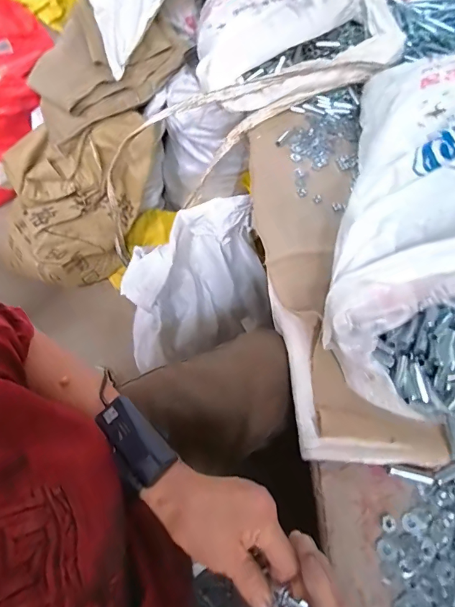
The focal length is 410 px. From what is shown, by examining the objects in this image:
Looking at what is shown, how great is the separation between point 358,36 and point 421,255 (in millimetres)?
581

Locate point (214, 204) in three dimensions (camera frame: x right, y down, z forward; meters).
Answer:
(-0.026, -0.185, 0.755)

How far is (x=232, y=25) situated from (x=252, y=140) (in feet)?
0.815

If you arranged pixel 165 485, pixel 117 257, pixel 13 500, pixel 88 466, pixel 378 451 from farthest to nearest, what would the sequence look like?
pixel 117 257, pixel 378 451, pixel 165 485, pixel 88 466, pixel 13 500

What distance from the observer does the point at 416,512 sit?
1.458 ft

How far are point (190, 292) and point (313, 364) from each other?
0.367 m

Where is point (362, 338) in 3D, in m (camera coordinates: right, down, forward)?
(0.142, 0.036, 0.457)

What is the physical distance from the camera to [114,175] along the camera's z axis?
0.912m

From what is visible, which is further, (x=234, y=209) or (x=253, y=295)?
(x=253, y=295)

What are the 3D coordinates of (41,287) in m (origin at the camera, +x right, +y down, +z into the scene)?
(-0.488, -0.044, 1.031)

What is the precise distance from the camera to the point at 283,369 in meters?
0.515

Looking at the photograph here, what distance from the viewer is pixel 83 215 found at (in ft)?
3.216

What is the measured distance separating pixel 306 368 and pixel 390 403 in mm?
95

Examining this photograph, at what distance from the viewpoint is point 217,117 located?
0.918 meters

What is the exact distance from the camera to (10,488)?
21.5 cm

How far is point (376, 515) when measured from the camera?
0.435 metres

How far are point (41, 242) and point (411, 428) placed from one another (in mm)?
862

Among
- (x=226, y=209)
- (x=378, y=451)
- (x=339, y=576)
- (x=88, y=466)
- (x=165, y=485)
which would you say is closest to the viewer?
(x=88, y=466)

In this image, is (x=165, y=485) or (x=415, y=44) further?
(x=415, y=44)

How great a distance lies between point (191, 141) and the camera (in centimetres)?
96.3

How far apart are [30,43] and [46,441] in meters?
1.070

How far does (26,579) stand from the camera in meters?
0.207

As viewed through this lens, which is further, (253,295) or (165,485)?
(253,295)
